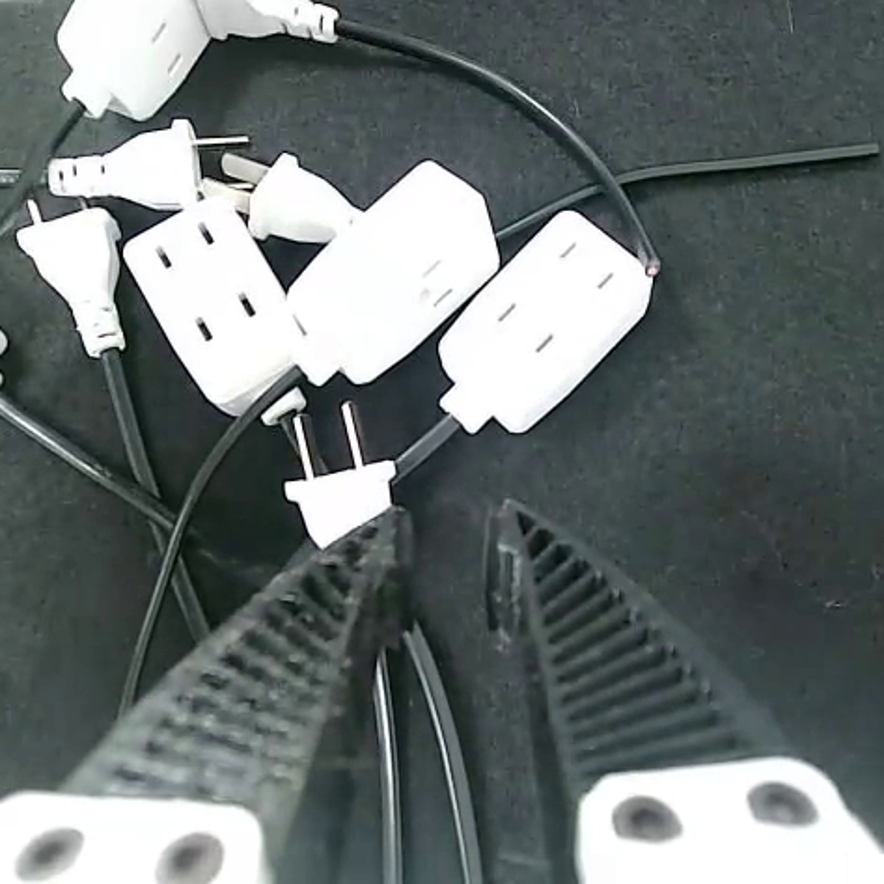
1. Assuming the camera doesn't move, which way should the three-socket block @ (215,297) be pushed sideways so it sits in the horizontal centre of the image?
right
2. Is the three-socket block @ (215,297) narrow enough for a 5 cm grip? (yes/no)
Yes
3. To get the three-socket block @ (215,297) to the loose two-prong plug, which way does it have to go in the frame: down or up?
down
